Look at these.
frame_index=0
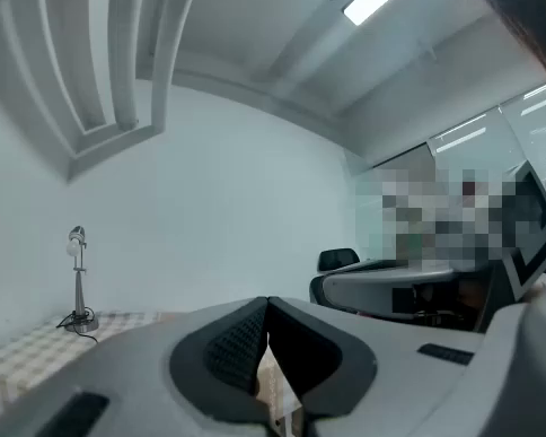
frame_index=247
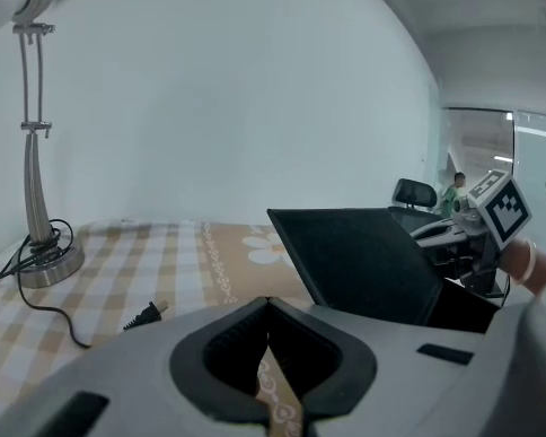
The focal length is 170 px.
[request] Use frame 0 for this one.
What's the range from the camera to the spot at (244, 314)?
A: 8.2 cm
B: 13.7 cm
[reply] A: 8.2 cm
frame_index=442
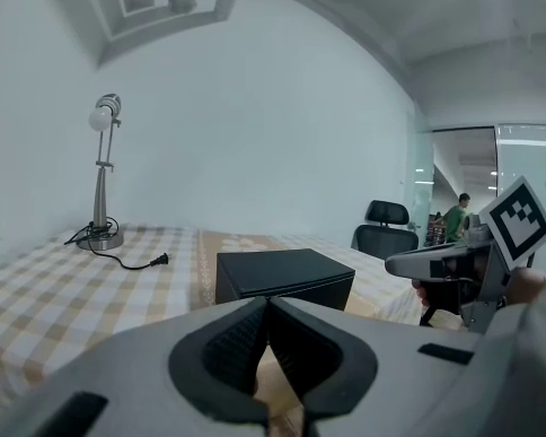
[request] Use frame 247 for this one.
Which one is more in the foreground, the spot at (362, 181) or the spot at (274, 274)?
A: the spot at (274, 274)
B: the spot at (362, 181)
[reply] A: the spot at (274, 274)
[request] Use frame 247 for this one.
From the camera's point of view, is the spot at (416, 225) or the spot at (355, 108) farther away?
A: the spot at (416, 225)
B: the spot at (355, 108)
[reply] A: the spot at (416, 225)
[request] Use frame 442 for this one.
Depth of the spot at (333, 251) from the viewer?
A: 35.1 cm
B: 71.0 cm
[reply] B: 71.0 cm
